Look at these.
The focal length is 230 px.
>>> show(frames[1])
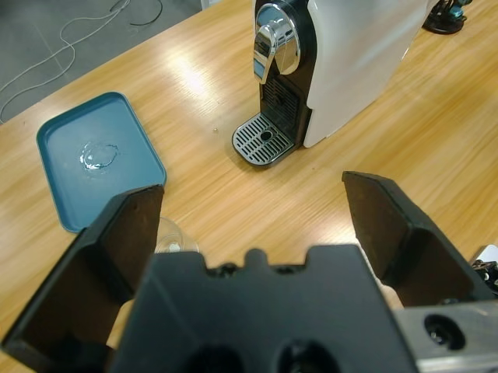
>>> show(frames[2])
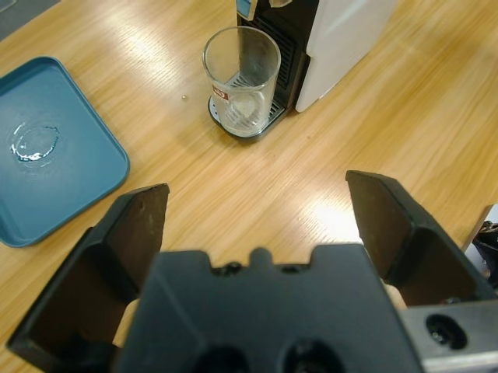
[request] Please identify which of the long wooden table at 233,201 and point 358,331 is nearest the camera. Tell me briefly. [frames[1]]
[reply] point 358,331
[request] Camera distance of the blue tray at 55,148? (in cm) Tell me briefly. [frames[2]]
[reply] Looks like 29.3cm.
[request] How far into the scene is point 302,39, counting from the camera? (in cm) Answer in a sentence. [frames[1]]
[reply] Point 302,39 sits about 21.7cm away.
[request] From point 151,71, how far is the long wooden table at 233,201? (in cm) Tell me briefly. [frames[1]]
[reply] Somewhere around 32.6cm.
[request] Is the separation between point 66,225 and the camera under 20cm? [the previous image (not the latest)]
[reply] no
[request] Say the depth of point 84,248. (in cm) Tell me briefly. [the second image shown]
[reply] 6.9cm, roughly.
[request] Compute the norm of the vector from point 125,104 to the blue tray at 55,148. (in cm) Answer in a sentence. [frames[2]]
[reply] It's about 10.5cm.
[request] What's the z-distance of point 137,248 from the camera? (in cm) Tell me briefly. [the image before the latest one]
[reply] Estimated at 9.3cm.
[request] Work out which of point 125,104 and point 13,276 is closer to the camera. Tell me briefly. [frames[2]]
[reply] Should be point 13,276.
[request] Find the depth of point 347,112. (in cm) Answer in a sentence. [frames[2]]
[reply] It's 33.0cm away.
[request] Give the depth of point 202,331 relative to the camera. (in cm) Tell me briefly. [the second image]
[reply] Roughly 4.3cm from the viewpoint.
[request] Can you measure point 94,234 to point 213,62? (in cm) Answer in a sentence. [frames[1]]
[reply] It comes to 47.9cm.
